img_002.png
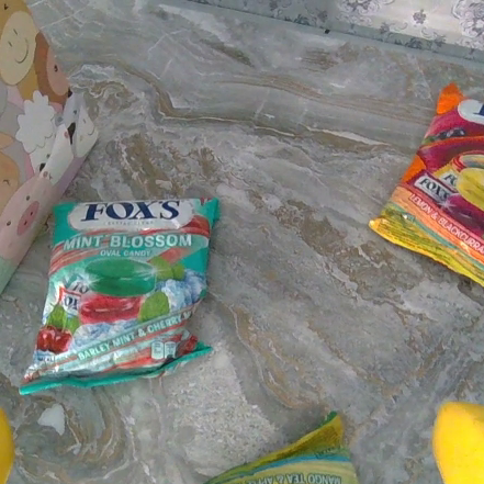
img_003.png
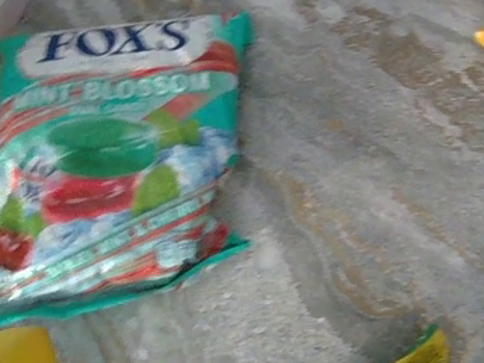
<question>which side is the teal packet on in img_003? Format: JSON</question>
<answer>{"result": "left"}</answer>
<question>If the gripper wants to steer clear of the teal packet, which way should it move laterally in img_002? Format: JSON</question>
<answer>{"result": "right"}</answer>
